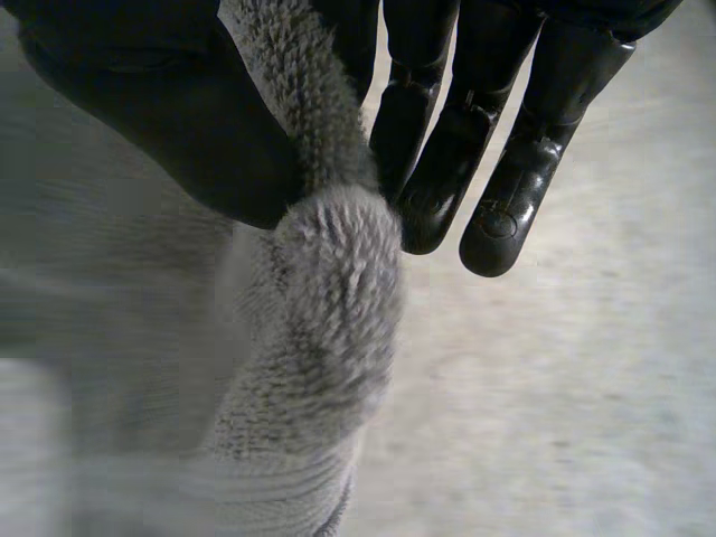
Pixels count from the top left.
From where this photo was taken, how far away is the spot at <662, 231>? Use centimeters. A rough figure will do. Format: JSON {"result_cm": 49}
What depth does the camera see the spot at <573, 180> at? Use centimeters. A rough figure will do. Format: JSON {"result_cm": 51}
In three-dimensional space, how far apart are the spot at <573, 180> and the spot at <581, 452>? Use centimeters. A rough figure will do. Format: JSON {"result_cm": 30}
Depth reading at the spot at <457, 330>? Use centimeters. A rough figure will do. Format: JSON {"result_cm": 46}
